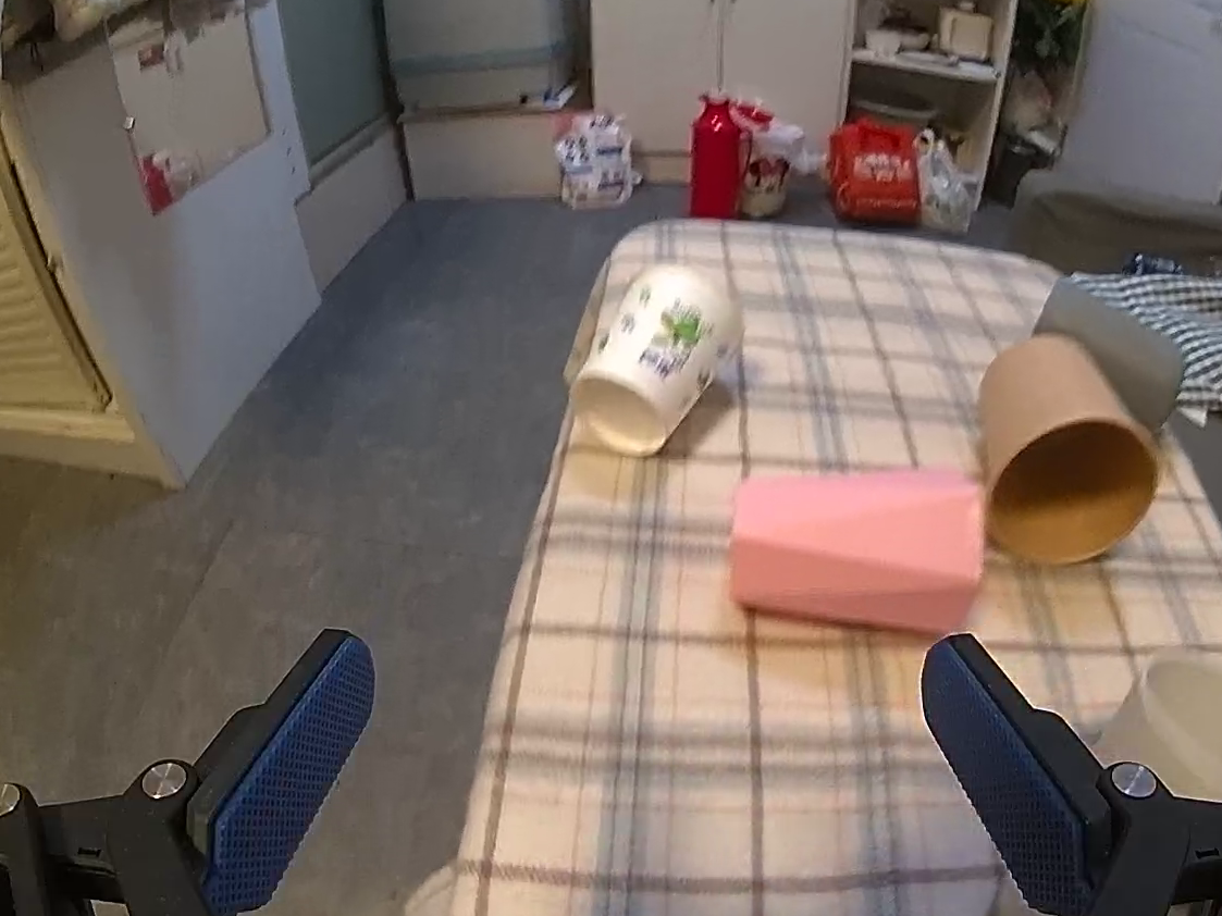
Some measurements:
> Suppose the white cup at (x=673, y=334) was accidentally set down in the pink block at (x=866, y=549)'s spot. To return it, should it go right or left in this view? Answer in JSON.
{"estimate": "left"}
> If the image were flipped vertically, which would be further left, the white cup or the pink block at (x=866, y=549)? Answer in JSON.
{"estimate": "the white cup"}
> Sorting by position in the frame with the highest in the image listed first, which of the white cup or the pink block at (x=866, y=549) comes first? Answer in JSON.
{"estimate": "the white cup"}
